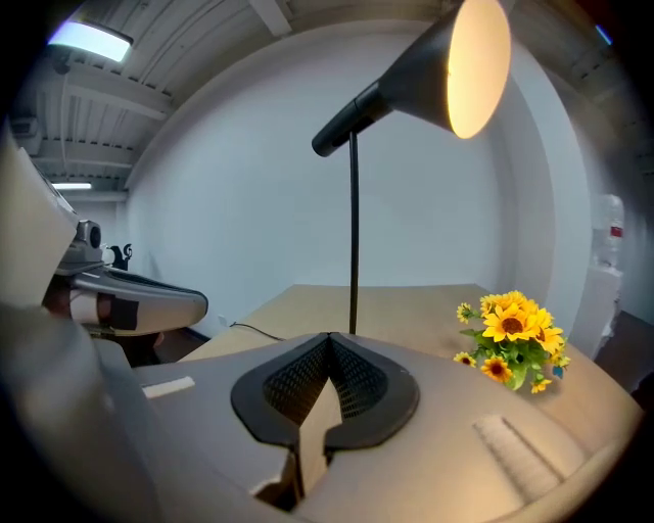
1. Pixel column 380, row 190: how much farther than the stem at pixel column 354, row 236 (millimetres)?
449
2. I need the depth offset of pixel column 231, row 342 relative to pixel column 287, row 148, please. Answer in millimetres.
-395
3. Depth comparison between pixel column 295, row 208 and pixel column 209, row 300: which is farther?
pixel column 209, row 300
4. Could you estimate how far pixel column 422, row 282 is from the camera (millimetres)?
678
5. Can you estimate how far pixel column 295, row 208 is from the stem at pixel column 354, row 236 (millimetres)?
648
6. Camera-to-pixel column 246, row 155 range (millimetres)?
805
